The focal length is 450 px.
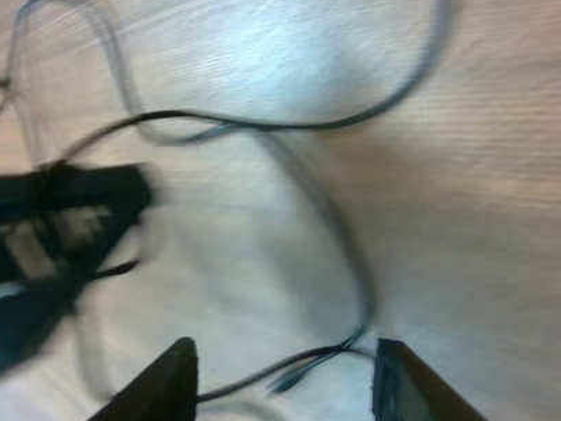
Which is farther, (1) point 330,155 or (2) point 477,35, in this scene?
(1) point 330,155

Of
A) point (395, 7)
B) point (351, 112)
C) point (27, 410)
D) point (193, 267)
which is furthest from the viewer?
point (27, 410)

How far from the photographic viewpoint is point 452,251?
19.0 centimetres

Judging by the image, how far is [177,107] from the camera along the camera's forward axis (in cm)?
28.7

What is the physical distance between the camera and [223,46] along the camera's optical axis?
0.833 ft

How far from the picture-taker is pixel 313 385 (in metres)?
0.252

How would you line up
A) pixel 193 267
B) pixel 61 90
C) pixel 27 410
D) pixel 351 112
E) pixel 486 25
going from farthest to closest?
1. pixel 27 410
2. pixel 61 90
3. pixel 193 267
4. pixel 351 112
5. pixel 486 25

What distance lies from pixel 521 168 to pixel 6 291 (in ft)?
0.609

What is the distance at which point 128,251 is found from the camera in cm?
34.9

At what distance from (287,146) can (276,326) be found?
0.104 metres

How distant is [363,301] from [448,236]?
5.6cm

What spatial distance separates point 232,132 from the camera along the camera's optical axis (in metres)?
0.261

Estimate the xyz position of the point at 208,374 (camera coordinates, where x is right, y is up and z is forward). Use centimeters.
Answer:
(-4.9, -11.1, 31.0)

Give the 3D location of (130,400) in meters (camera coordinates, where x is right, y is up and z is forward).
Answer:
(-0.022, -0.028, 0.067)

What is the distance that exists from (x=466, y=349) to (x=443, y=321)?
0.014 meters

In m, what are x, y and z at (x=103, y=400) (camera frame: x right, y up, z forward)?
(-0.161, -0.173, 0.417)

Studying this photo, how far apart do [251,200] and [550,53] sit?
6.37 inches

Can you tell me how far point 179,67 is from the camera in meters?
0.280

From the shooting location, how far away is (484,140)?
0.174 metres

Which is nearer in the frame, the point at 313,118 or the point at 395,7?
the point at 395,7

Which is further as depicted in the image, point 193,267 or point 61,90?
point 61,90

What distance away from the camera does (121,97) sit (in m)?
0.325

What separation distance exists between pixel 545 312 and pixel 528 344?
0.050 ft
